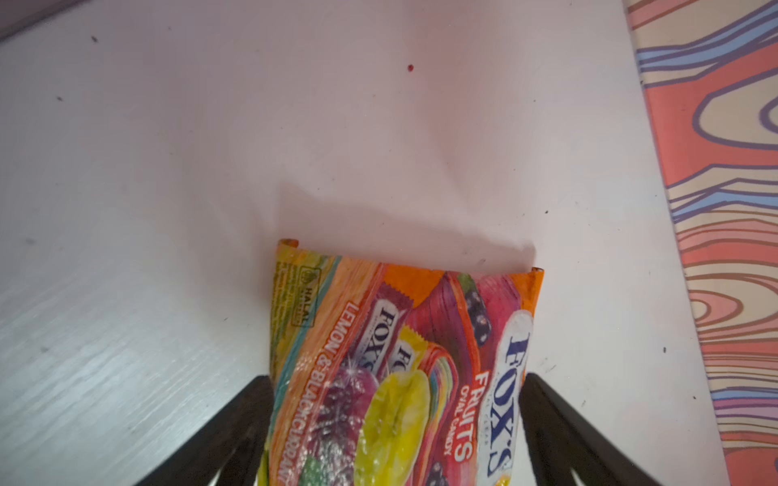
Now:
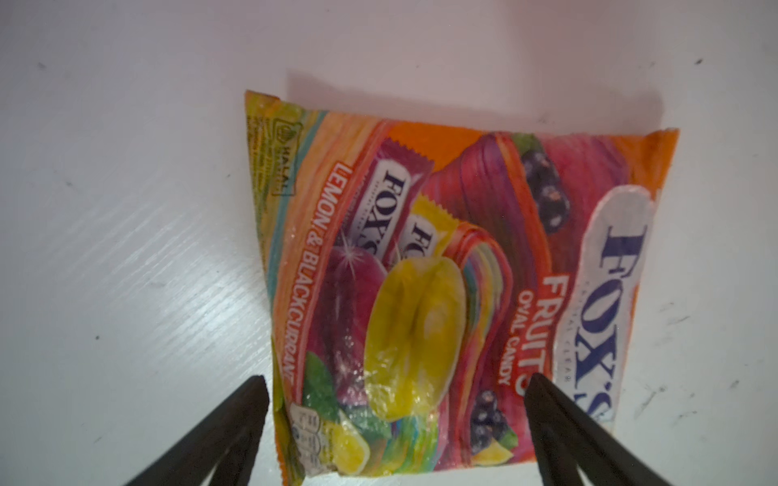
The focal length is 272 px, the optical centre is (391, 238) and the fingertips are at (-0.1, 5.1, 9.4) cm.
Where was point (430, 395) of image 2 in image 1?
[400, 475]
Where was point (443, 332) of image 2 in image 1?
[414, 426]
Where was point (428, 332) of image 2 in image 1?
[404, 427]
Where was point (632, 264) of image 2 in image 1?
[522, 357]
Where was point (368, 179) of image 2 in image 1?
[370, 314]
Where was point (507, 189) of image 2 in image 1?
[457, 318]
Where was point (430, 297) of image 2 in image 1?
[407, 400]
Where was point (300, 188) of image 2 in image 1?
[318, 321]
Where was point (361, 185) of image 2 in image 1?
[365, 319]
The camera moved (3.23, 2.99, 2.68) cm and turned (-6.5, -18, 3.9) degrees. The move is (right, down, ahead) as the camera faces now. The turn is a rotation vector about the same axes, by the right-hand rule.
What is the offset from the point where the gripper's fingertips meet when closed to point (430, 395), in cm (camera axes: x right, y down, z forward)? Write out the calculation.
Same point in image 1: (400, 475)
Lens distortion: small
Without the rotation = (400, 475) rotated by (6.5, 18, -3.9) degrees = (500, 435)
Disparity in x = 500 − 430 = 70 px
Pixels from centre = 500 − 391 = 109 px
Depth = (focal length × move right − pixels from centre × move ahead) ÷ disparity = (272 × 3.23 − 109 × 2.68) ÷ 70 = (878.56 − 292.12) ÷ 70 = 586.44 ÷ 70 = 8.4 cm
Right of the camera ≈ 1.2 cm
Down from the camera ≈ 4.5 cm
Offset = (right, down, depth) − fingertips = (1.2, 4.5, 8.4) − (-0.1, 5.1, 9.4) = (1.3, -0.6, -1.0) cm
Between the fingers? yes
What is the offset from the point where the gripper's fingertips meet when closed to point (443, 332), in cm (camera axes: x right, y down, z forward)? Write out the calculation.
Same point in image 1: (414, 426)
Lens distortion: small
Without the rotation = (414, 426) rotated by (6.5, 18, -3.9) degrees = (513, 392)
Disparity in x = 513 − 443 = 70 px
Pixels from centre = 513 − 391 = 122 px
Depth = (focal length × move right − pixels from centre × move ahead) ÷ disparity = (272 × 3.23 − 122 × 2.68) ÷ 70 = (878.56 − 326.96) ÷ 70 = 551.6 ÷ 70 = 7.9 cm
Right of the camera ≈ 1.5 cm
Down from the camera ≈ 2.5 cm
Offset = (right, down, depth) − fingertips = (1.5, 2.5, 7.9) − (-0.1, 5.1, 9.4) = (1.6, -2.6, -1.5) cm
Between the fingers? no
